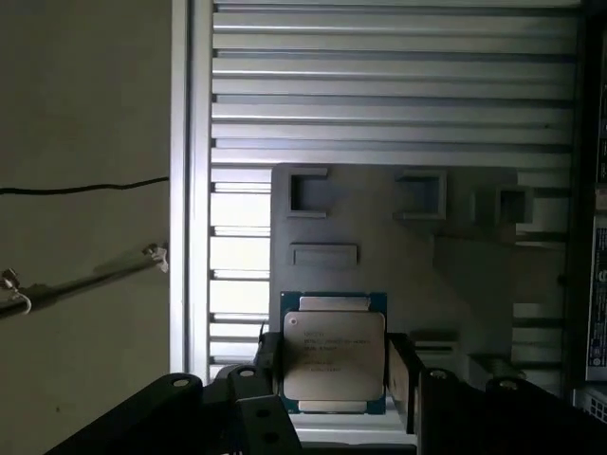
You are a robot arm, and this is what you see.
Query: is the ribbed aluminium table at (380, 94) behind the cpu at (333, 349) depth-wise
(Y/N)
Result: Y.
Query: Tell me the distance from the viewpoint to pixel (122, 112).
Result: 112.4 centimetres.
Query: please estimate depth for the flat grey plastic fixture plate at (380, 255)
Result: 33.1 centimetres.
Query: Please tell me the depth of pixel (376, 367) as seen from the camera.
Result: 15.6 centimetres.
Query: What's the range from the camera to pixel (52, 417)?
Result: 118.2 centimetres.
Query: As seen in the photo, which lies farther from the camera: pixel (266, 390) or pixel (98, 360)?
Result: Pixel (98, 360).
